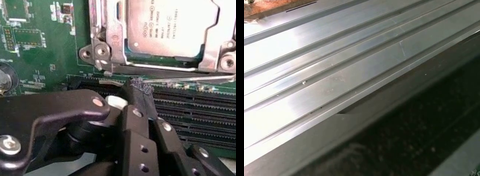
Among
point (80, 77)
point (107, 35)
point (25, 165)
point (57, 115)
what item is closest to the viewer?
point (25, 165)

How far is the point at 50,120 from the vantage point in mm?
90

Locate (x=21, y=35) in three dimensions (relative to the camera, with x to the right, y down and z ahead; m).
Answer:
(-0.063, -0.034, 0.174)

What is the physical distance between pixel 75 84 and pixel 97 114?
66 millimetres

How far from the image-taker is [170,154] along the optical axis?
10.3cm

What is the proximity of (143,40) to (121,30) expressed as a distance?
0.53 inches

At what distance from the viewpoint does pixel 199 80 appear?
15.3 centimetres

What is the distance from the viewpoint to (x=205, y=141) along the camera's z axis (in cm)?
16.8

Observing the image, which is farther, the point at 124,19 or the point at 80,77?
the point at 80,77

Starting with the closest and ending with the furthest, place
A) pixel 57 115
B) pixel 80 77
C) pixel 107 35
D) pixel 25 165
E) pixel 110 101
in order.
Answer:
pixel 25 165 < pixel 57 115 < pixel 110 101 < pixel 107 35 < pixel 80 77

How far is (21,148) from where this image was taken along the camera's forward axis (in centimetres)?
7.1

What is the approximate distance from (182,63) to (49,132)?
8.7 centimetres

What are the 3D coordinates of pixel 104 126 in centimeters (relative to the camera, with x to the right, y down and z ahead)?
(-0.6, 1.6, 11.0)

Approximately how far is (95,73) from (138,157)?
92mm

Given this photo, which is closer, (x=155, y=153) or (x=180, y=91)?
(x=155, y=153)

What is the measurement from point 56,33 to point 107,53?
0.036 meters

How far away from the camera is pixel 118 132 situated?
0.355 feet

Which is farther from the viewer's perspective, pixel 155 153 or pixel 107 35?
pixel 107 35

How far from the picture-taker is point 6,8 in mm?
168

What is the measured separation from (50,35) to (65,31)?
11 millimetres

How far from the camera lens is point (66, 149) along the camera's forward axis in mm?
112

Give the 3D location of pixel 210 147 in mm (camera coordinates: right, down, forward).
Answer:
(60, 39, 171)

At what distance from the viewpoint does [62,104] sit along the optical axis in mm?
100
